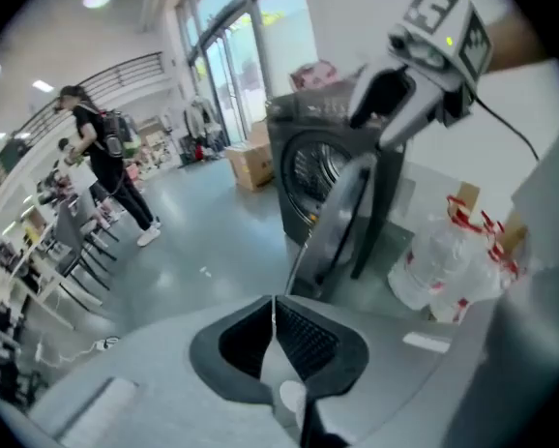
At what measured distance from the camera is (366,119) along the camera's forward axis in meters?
0.168

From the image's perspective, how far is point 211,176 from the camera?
7.265 feet

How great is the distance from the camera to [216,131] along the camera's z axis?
102.71 inches

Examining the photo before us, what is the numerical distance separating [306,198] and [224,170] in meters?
2.035

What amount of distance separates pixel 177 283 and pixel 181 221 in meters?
0.780

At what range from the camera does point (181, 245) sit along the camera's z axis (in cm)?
108.1

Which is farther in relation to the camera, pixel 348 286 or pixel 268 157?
pixel 268 157

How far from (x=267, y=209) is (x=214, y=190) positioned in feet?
3.076

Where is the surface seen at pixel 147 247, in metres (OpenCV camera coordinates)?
(-1.269, 0.225, 1.093)

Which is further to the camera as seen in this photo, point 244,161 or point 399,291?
point 244,161

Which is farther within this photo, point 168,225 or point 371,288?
point 168,225

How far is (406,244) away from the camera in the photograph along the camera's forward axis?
2.824ft

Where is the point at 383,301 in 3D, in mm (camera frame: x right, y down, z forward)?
(553, 407, 630)

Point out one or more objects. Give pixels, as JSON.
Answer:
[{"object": "door", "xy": [336, 236]}]

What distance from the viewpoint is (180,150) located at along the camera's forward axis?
129.51 inches

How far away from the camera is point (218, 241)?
3.517 ft

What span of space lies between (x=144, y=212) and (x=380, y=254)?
1992mm

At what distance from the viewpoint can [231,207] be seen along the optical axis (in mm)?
1416
